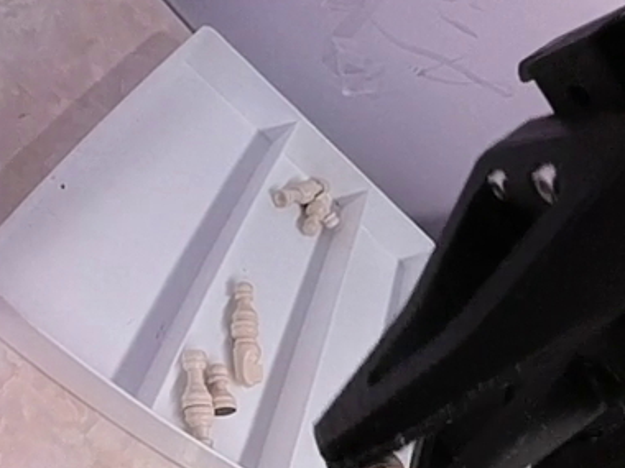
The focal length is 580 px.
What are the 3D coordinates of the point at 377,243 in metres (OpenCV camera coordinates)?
(0.055, 0.008, 0.490)

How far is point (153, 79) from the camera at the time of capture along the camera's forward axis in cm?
36.0

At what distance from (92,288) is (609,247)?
26.8 centimetres

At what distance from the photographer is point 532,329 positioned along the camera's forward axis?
0.083 m

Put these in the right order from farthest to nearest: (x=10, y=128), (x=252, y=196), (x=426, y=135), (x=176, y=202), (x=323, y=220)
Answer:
(x=426, y=135)
(x=323, y=220)
(x=252, y=196)
(x=176, y=202)
(x=10, y=128)

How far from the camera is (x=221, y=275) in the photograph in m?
0.354

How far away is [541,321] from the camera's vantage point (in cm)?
8.2

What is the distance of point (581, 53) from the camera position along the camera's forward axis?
9.7 centimetres

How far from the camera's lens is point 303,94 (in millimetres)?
547

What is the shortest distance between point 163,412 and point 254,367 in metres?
0.065

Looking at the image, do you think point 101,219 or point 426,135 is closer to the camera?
point 101,219

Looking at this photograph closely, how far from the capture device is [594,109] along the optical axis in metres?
0.101

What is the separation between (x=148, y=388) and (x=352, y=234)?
211 mm

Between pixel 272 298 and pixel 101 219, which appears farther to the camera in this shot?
pixel 272 298

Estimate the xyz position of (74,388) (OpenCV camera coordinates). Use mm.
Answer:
(-113, 72, 253)

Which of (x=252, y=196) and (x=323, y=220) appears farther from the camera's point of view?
(x=323, y=220)

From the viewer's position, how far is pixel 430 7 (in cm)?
46.1

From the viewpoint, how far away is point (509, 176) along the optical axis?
0.377ft

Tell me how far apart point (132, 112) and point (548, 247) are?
1.087 ft

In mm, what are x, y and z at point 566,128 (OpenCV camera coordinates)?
(47, -20, 99)

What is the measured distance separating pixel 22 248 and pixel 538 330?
262 millimetres

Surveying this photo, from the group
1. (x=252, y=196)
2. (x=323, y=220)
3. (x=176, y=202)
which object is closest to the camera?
(x=176, y=202)

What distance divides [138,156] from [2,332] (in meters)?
0.151
